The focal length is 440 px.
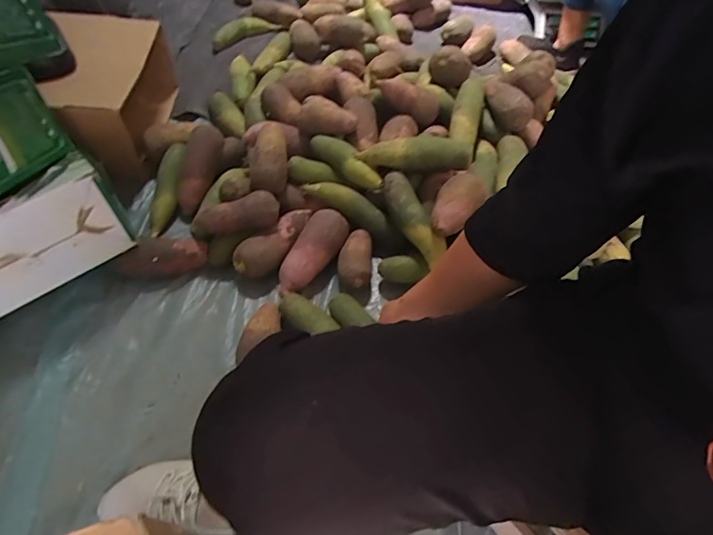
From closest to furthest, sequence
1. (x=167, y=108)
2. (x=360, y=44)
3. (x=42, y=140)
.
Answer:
1. (x=42, y=140)
2. (x=167, y=108)
3. (x=360, y=44)

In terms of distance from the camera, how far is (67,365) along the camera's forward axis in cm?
66.6

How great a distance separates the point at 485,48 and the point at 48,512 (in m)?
1.468

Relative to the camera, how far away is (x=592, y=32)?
4.629 feet

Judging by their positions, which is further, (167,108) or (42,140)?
(167,108)

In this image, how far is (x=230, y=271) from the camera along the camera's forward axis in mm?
794

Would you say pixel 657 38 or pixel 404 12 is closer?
pixel 657 38

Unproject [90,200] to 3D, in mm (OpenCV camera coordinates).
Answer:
(-403, -101, 659)

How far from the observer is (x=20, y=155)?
662mm

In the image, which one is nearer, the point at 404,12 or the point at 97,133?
the point at 97,133

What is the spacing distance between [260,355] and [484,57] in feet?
4.396

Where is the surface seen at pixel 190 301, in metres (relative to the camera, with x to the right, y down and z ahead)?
(-0.290, 0.060, 0.759)

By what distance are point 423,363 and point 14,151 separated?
0.702 meters

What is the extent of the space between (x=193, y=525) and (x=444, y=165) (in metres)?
0.669

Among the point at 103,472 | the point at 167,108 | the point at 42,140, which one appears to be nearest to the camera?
the point at 103,472

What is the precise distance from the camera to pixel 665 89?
0.201 m

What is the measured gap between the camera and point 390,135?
877 mm

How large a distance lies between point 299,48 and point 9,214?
90.5 cm

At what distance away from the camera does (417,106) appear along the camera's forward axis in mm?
915

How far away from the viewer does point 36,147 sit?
69.2cm

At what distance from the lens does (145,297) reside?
757 millimetres

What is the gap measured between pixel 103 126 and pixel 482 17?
1268mm

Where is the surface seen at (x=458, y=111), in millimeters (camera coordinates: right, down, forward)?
(210, -322, 899)
